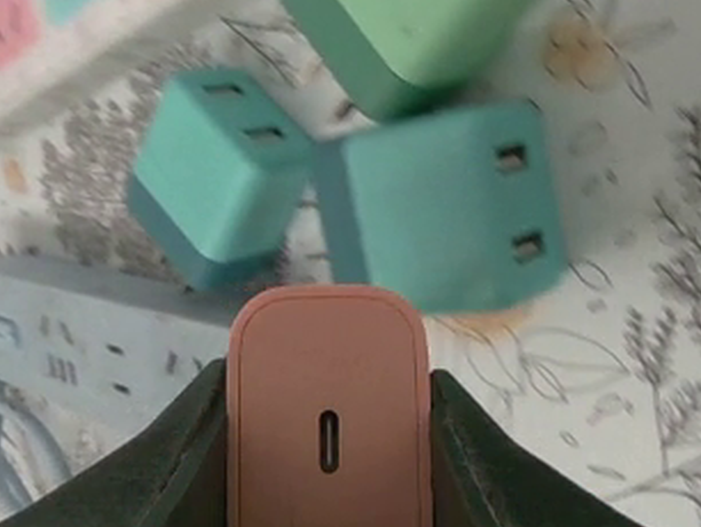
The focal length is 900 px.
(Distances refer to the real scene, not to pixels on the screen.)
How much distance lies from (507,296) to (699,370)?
40 millimetres

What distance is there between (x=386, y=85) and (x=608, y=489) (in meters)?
0.100

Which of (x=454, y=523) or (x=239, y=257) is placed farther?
(x=239, y=257)

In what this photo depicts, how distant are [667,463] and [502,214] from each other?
0.063 metres

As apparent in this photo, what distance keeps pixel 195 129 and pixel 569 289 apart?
0.324ft

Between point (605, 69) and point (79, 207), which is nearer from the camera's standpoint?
point (605, 69)

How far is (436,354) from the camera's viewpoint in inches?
8.76

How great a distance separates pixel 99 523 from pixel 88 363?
0.213 m

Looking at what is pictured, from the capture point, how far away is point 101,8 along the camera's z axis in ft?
0.758

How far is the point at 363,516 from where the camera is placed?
0.120 metres

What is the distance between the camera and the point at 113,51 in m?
0.243

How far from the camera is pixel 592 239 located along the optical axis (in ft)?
0.610

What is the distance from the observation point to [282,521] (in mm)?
120

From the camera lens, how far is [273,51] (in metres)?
0.236

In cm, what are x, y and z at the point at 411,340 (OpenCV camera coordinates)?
(0.8, 1.0, 12.2)

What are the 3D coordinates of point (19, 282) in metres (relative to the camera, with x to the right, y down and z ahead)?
(-0.113, 0.007, 0.306)

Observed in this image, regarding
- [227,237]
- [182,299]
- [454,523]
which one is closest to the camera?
[454,523]

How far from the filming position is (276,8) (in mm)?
232

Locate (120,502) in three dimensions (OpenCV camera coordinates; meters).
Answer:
(-0.022, 0.023, 0.087)

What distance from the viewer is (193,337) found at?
0.797 feet

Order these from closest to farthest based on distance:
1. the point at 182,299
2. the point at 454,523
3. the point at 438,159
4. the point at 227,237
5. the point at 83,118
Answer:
the point at 454,523 < the point at 438,159 < the point at 227,237 < the point at 182,299 < the point at 83,118

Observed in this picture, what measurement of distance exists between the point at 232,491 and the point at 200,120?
0.124 m

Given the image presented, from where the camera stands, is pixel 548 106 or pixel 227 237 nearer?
pixel 548 106
